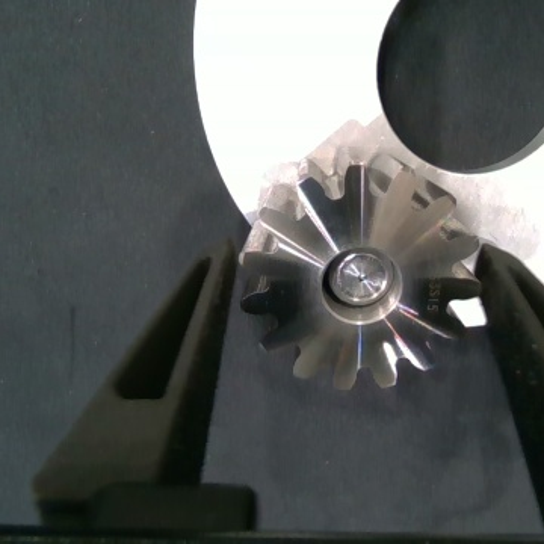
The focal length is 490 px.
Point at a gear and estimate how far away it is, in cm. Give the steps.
Location: (360, 247)
Edge pixels: (256, 276), (469, 269)
Size in pixels = √((469 - 256)² + (276 - 269)²) = 213 px
Physical size ≈ 4.8 cm
Depth = focal length × physical size / size in pixels = 490 × 4.8 / 213 = 11.0 cm
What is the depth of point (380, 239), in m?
0.104
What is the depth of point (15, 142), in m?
0.131
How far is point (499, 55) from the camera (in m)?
0.127
